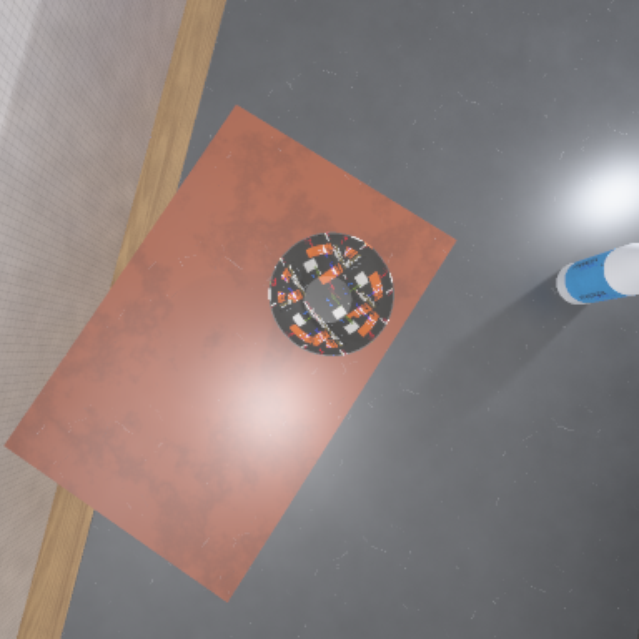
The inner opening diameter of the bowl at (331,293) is 12.1 centimetres.
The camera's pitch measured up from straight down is 6°.
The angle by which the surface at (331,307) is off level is 0°.
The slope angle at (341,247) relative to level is 54°.
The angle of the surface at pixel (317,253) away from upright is 39°.
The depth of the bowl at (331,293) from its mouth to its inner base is 4.4 centimetres.
